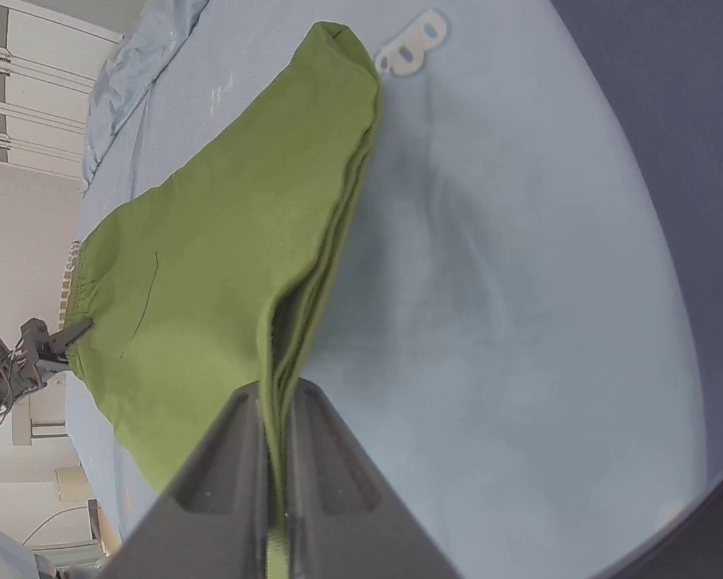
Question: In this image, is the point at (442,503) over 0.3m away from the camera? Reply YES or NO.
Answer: NO

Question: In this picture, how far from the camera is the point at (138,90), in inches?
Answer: About 20.0in from the camera.

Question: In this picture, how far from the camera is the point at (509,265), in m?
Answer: About 0.137m.

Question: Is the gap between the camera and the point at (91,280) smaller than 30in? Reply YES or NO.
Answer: YES

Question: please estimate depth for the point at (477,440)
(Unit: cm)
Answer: The depth is 14.2cm.

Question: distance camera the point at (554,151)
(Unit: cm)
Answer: 12.3cm, roughly.

